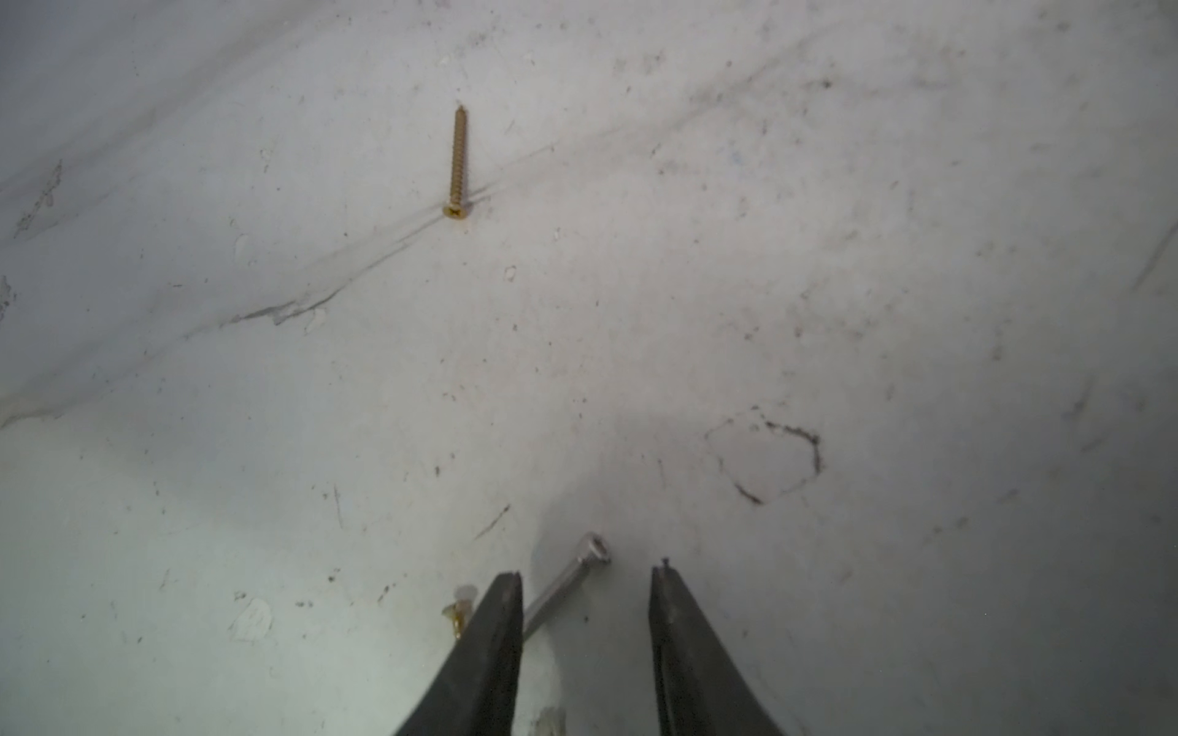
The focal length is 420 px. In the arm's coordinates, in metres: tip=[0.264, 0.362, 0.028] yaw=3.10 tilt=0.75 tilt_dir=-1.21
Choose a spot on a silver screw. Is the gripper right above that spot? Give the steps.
Silver screw: pixel (562, 586)
Where the gripper would land: (590, 579)
Error right in the image ~ -0.008 m
Error up in the image ~ -0.001 m
Image right, in the arm's axes = (cos(yaw), sin(yaw)) = (cos(3.10), sin(3.10)) = (-0.999, 0.042)
Image up, in the arm's axes = (-sin(yaw), cos(yaw)) = (-0.042, -0.999)
Move = error right * image right + error up * image up = -0.008 * (-0.999, 0.042) + (-0.001) * (-0.042, -0.999) = (0.008, 0.001) m
New position = tip + move = (0.264, 0.362) + (0.008, 0.001) = (0.272, 0.363) m
Length of the move = sqrt(0.008**2 + 0.001**2) = 0.008 m
Lined up (within 0.02 m)? 0.008 < 0.02, so yes
